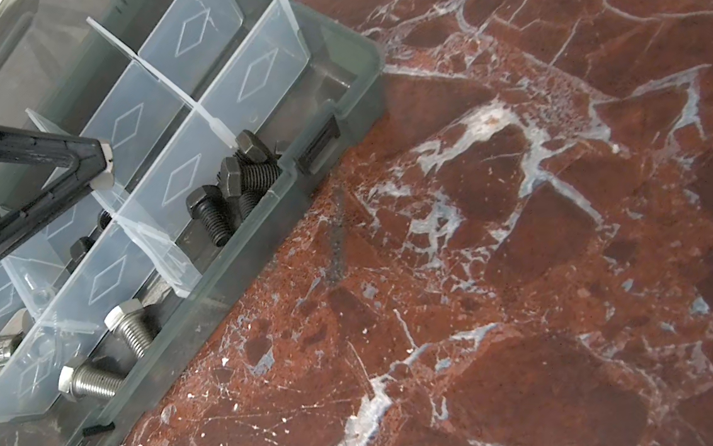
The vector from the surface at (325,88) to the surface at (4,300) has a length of 0.26 meters.
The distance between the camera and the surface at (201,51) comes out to 0.28 meters.
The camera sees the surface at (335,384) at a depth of 0.23 meters.
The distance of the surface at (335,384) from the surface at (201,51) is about 0.22 meters.
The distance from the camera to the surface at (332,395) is 0.22 meters.
